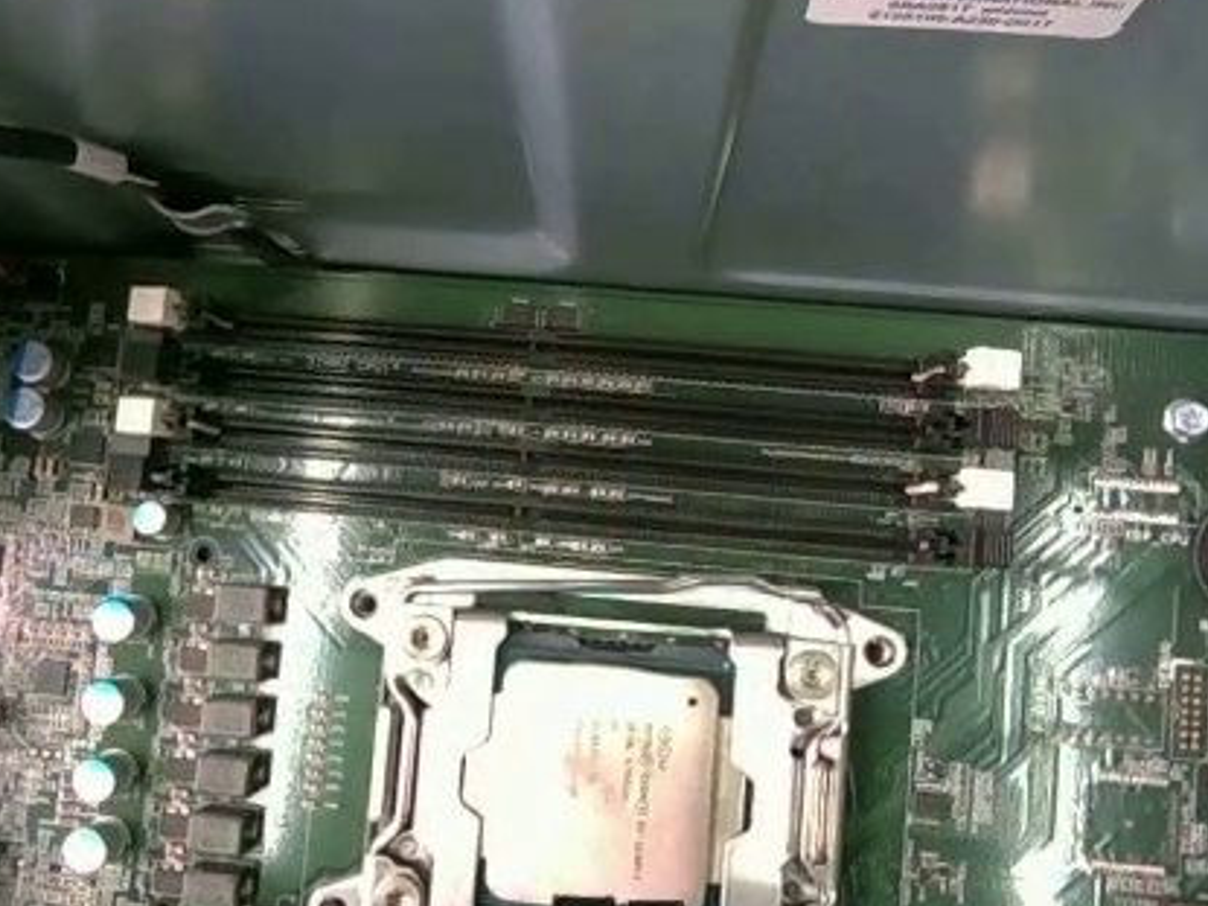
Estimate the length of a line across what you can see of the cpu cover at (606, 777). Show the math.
True span ≈ 8.3 cm
Endpoints: (376, 759), (843, 797)
Apparent span = √((843 − 376)² + (797 − 759)²) = 469 px
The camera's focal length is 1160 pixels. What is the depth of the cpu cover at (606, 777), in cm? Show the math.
Depth = focal length × true span ÷ apparent span = 1160 × 8.3 ÷ 469 = 20.5 cm
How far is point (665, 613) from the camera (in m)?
0.21
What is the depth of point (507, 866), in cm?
20.1
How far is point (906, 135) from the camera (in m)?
0.14
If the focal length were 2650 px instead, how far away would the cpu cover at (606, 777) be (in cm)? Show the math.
Depth = focal length × true span ÷ apparent span = 2650 × 8.3 ÷ 469 = 46.9 cm
